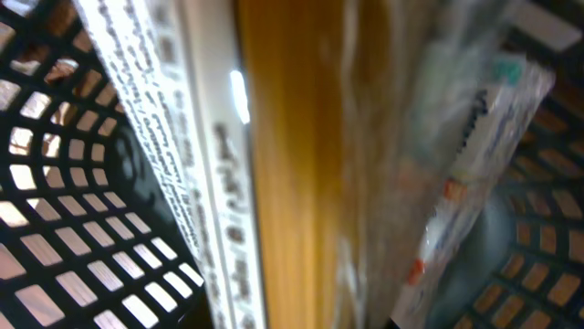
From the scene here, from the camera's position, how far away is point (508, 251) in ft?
0.801

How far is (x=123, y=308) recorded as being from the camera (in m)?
0.196

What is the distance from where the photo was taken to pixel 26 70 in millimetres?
210

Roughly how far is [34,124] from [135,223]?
0.114 meters

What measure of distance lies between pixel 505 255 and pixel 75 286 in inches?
12.70

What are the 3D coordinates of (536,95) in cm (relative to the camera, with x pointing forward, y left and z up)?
(13.2, -11.1, 3.0)

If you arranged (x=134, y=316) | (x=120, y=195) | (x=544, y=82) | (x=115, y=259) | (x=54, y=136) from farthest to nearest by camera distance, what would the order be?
1. (x=120, y=195)
2. (x=54, y=136)
3. (x=115, y=259)
4. (x=134, y=316)
5. (x=544, y=82)

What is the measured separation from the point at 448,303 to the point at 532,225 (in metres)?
0.095

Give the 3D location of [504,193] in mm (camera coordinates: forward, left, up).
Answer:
(252, -185, -26)

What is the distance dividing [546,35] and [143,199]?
1.110 ft

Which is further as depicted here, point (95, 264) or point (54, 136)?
point (54, 136)

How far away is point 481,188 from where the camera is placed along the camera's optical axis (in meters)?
0.149

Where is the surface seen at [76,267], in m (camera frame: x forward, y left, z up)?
(0.198, 0.144, -0.071)

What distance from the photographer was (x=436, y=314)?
260 millimetres

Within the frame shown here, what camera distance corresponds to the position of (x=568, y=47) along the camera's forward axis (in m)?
0.130

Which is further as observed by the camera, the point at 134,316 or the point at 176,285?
the point at 176,285

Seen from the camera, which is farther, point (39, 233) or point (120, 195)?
point (120, 195)

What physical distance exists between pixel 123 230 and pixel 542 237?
0.340 meters

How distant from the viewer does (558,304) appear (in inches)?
7.46

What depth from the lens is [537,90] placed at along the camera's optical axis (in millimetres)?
132

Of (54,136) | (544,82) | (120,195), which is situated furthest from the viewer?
(120,195)

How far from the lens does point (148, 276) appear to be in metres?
0.234
